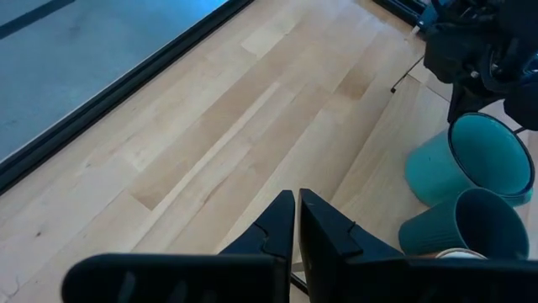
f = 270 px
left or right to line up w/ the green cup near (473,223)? right
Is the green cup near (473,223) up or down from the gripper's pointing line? down
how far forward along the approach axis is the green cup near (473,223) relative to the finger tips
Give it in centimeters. 16.5
